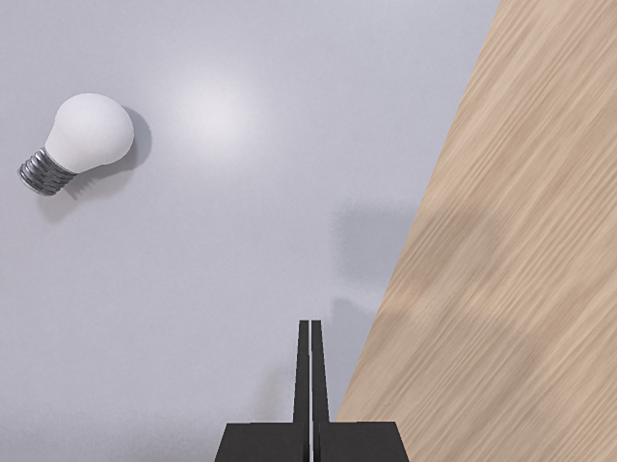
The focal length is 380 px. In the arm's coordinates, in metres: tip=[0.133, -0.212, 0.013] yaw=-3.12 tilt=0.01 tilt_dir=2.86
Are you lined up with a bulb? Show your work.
Bulb: at (78, 142)
Going straight down, the gripper lands at: (308, 293)
Gap right in the image ≈ -0.090 m
Gap up in the image ≈ 0.072 m
Image right, in the arm's axes = (cos(yaw), sin(yaw)) = (cos(-3.12), sin(-3.12)) = (-1.000, -0.022)
Image up, in the arm's axes = (-sin(yaw), cos(yaw)) = (0.022, -1.000)
Move = gap right × image right + gap up × image up = -0.090 × (-1.000, -0.022) + 0.072 × (0.022, -1.000) = (0.092, -0.070) m
New position = tip + move = (0.133, -0.212) + (0.092, -0.070) = (0.225, -0.282) m
Distance to move = √(0.092² + (-0.070)²) = 0.116 m
Lined up (within 0.02 m)? 0.116 ≥ 0.02, so no
